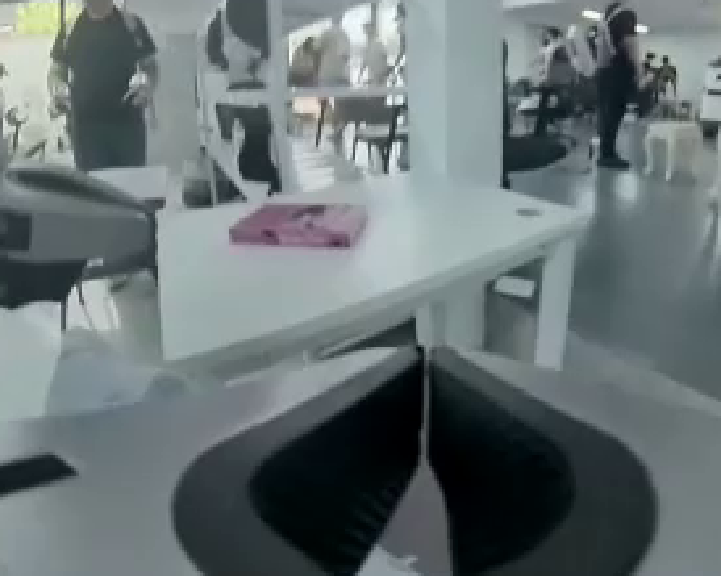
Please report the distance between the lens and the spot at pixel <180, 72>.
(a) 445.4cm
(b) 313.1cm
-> a
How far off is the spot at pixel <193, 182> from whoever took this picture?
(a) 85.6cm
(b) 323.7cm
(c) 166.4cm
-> b
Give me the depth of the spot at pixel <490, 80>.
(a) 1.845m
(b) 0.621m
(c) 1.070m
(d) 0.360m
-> c
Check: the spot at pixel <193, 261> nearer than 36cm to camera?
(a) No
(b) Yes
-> a
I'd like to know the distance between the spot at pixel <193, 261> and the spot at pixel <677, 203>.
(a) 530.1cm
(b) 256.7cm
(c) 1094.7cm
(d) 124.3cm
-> b
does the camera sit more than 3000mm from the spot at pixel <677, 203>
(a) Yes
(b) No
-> b
